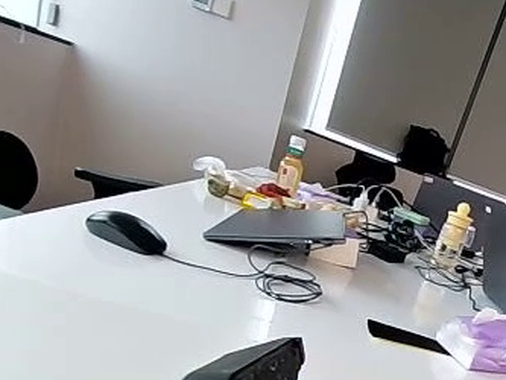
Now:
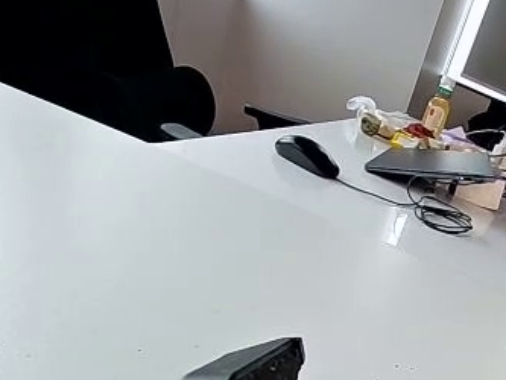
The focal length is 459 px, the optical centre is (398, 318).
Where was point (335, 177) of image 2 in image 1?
[161, 253]
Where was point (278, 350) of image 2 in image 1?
on the gripper
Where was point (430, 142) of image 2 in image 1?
[285, 201]
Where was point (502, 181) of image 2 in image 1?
[355, 239]
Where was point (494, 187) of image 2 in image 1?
[348, 246]
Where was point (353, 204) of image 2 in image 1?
[182, 282]
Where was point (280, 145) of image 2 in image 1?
[91, 223]
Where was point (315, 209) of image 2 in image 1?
[126, 297]
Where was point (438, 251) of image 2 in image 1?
[278, 328]
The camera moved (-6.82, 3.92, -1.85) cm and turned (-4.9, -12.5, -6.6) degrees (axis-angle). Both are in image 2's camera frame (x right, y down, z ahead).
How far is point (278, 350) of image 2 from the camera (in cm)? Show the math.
Same point in image 1: it moves with the camera, so can't triangulate
Depth ≈ 9.0 cm
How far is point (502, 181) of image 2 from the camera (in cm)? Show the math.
Same point in image 1: (355, 239)
Lens distortion: small
With the camera's turn undone = (355, 239) rotated by (4.9, 12.5, 6.6) degrees = (468, 199)
Parallax in x = 468 − 502 = -34 px
Pixels from centre = 468 − 398 = 70 px
Depth = (focal length × move right − pixels from centre × move ahead) / parallax = (459 × (-6.82) − 70 × (-1.85)) / (-34) = (-3130.38 − (-129.5)) / (-34) = -3000.88 / (-34) = 88.3 cm
